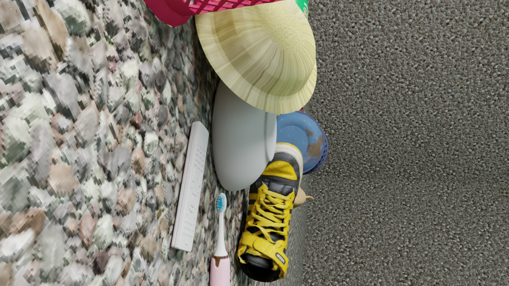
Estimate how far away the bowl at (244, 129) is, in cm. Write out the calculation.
Edges: (226, 85), (226, 190)
Physical span across the view ≈ 15.2 cm
Apparent span = 190 − 85 = 105 px
Focal length ≈ 360 px
Depth = focal length × physical span ÷ apparent span = 360 × 15.2 ÷ 105 = 52.1 cm
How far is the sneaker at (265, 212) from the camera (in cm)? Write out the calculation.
Edges: (281, 142), (259, 281)
Physical span across the view ≈ 23.0 cm
Apparent span = √((281 − 259)² + (281 − 142)²) = 141 px
Depth = focal length × physical span ÷ apparent span = 360 × 23.0 ÷ 141 = 58.7 cm
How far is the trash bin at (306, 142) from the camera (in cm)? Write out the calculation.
Edges: (281, 114), (322, 164)
Physical span across the view ≈ 14.6 cm
Apparent span = √((322 − 281)² + (164 − 114)²) = 65 px
Depth = focal length × physical span ÷ apparent span = 360 × 14.6 ÷ 65 = 80.9 cm
